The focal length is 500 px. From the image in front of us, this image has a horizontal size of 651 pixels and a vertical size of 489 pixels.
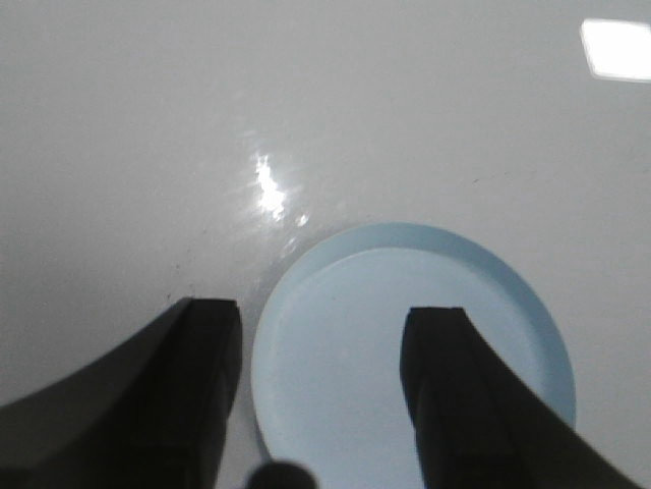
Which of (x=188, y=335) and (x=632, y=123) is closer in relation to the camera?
(x=188, y=335)

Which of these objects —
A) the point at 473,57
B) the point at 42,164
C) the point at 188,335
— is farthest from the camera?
the point at 473,57

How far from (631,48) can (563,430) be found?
474 millimetres

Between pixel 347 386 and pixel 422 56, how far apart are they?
27.8cm

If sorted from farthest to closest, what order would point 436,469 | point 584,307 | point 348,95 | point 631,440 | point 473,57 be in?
point 473,57
point 348,95
point 584,307
point 631,440
point 436,469

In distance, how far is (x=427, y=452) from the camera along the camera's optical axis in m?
0.085

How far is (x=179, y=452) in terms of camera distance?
0.247ft

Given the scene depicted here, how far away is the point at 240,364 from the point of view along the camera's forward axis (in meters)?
0.114

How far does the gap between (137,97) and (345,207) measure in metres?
0.183

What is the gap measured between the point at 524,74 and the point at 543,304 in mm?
206

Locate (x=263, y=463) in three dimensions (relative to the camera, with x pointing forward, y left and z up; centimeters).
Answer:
(27.8, 3.5, -13.3)

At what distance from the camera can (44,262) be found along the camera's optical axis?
0.322 m

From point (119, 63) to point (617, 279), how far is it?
40.3 centimetres

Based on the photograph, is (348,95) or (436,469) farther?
(348,95)

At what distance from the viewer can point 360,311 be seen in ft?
1.049

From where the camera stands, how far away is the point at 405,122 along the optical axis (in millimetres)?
391

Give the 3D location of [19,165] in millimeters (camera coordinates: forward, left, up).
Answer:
(353, 215, 40)

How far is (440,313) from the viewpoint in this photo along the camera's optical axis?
0.363 ft

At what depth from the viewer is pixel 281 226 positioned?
34.3cm

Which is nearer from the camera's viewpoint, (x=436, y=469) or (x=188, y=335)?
(x=436, y=469)

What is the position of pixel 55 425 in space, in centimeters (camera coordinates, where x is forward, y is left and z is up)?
(6.7, 3.6, -2.7)

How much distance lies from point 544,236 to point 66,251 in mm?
324

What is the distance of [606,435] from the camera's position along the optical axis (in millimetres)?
296
